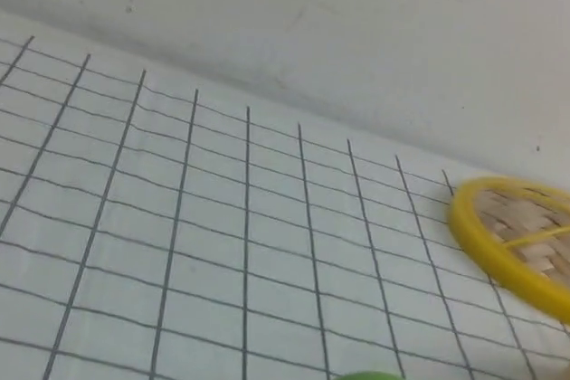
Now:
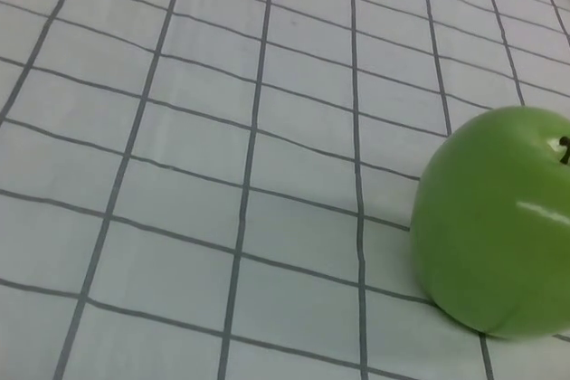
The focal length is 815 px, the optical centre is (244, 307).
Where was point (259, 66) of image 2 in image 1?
[160, 312]
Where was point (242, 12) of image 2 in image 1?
[147, 261]
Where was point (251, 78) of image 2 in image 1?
[152, 324]
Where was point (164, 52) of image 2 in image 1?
[75, 305]
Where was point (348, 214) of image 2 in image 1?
out of view
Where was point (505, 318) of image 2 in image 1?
out of view
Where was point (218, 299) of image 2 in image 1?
out of view
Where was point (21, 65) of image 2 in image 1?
out of view
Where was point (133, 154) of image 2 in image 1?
out of view
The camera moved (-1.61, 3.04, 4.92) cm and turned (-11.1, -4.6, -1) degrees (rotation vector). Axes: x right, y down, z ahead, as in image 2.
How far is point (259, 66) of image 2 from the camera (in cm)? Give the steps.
Match in image 1: (160, 312)
Lens distortion: small
With the camera's turn undone = (160, 312) rotated by (11.1, 4.6, 1) degrees = (226, 152)
Parallax in y = 152 - 66 = 86 px
Pixels from centre = 152 - 307 = -155 px
Depth = (focal length * move down - pixels from centre * move ahead) / parallax = (815 * 3.04 - (-155) * 4.92) / 86 = (2477.6 - (-762.6)) / 86 = 3240.2 / 86 = 37.7 cm
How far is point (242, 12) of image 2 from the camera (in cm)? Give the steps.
Match in image 1: (147, 261)
Lens distortion: small
With the camera's turn undone = (147, 261) rotated by (11.1, 4.6, 1) degrees = (213, 98)
Parallax in y = 98 - 12 = 86 px
Pixels from centre = 98 - 307 = -209 px
Depth = (focal length * move down - pixels from centre * move ahead) / parallax = (815 * 3.04 - (-209) * 4.92) / 86 = (2477.6 - (-1028.28)) / 86 = 3505.88 / 86 = 40.8 cm
